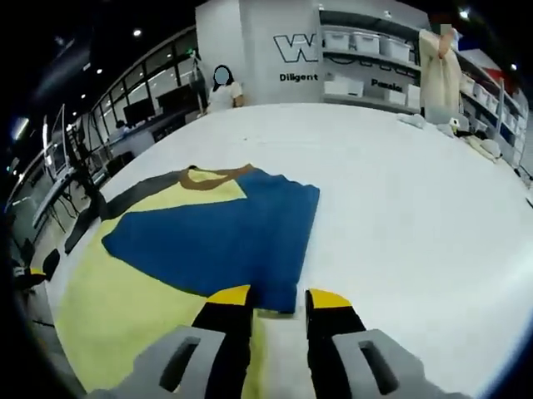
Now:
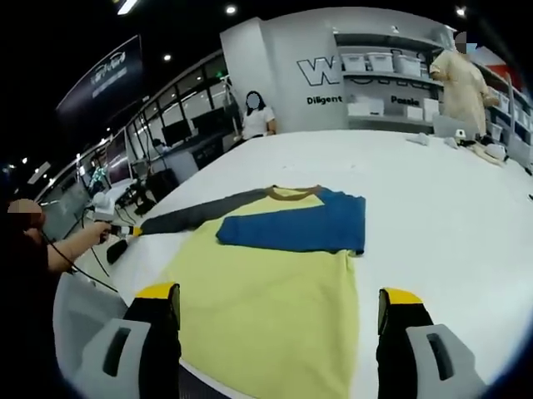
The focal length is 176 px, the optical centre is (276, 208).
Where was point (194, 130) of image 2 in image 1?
[158, 109]
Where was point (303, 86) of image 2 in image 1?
[277, 62]
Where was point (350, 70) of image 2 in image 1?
[331, 47]
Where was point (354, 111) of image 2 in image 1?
[330, 90]
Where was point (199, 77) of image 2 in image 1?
[169, 55]
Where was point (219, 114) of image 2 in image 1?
[185, 91]
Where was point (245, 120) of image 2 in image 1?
[211, 96]
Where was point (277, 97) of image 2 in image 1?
[248, 73]
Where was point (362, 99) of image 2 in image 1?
[341, 78]
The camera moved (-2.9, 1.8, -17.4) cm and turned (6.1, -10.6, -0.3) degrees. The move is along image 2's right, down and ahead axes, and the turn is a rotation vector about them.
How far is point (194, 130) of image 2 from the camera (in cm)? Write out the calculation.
In image 1: (158, 109)
Lens distortion: too large to triangulate
Estimated depth: about 344.9 cm
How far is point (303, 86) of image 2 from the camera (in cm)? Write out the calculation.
In image 1: (277, 62)
Lens distortion: too large to triangulate
Estimated depth: about 214.9 cm
